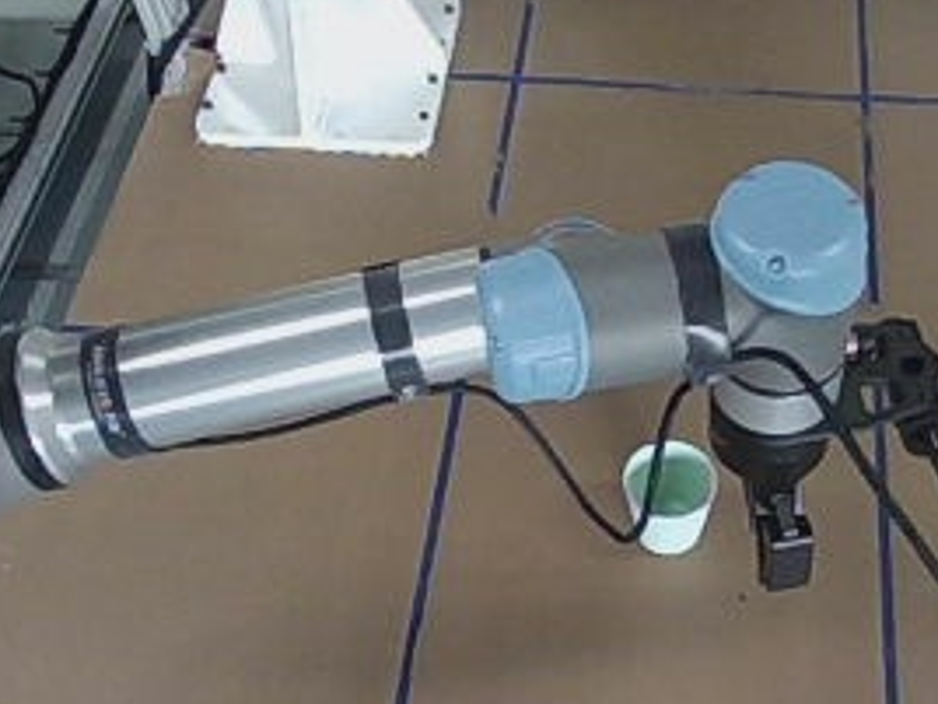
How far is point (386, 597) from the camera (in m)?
1.110
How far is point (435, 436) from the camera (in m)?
1.202
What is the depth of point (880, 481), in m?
1.175
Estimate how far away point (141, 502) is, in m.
1.159
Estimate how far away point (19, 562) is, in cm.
112.2
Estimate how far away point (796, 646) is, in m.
1.085
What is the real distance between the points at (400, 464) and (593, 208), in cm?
36.1
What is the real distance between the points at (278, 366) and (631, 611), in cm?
46.2
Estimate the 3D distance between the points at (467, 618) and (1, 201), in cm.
172.2
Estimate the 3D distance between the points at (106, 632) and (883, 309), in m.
0.777
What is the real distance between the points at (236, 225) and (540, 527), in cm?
49.1
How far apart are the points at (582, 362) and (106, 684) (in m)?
0.646
